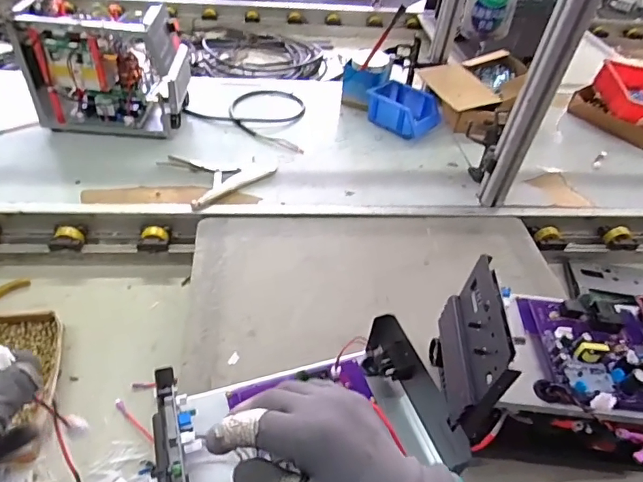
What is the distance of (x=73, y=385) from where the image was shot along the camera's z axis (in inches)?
25.75

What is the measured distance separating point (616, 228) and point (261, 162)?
0.711 metres

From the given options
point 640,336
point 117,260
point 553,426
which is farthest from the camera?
point 117,260

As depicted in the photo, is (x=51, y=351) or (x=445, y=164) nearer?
(x=51, y=351)

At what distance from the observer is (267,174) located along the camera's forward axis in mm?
923

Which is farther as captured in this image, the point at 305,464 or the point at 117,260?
the point at 117,260

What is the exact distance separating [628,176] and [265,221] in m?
0.927

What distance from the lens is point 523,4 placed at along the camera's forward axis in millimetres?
1306

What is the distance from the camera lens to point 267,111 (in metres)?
1.101

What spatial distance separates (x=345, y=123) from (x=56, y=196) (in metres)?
0.643

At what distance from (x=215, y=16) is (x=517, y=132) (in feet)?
4.071

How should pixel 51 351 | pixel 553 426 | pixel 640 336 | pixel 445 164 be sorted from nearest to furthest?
pixel 553 426 < pixel 640 336 < pixel 51 351 < pixel 445 164

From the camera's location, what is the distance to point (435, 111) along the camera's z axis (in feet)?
3.594

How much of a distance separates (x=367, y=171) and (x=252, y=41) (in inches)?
34.37

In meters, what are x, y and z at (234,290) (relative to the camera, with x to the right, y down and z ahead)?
(-0.136, 0.077, 0.707)

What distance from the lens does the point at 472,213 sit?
896 millimetres

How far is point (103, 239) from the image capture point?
824 millimetres

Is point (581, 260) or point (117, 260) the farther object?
point (581, 260)

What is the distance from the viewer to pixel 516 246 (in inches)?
33.23

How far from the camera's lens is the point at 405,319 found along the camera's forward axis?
699mm

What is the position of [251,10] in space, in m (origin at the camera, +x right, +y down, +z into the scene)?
(-0.257, -0.838, 1.693)

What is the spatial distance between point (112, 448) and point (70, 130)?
69.5 centimetres

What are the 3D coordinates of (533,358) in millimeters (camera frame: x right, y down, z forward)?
(236, 132, 528)
